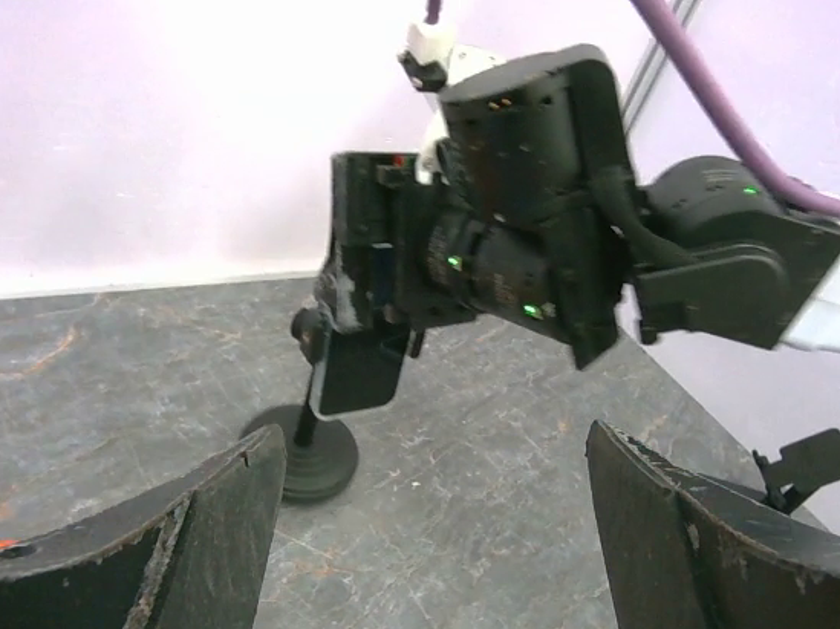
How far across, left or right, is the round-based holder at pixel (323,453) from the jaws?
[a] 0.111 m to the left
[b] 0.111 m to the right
[a]
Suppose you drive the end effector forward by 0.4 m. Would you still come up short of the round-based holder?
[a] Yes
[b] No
[b]
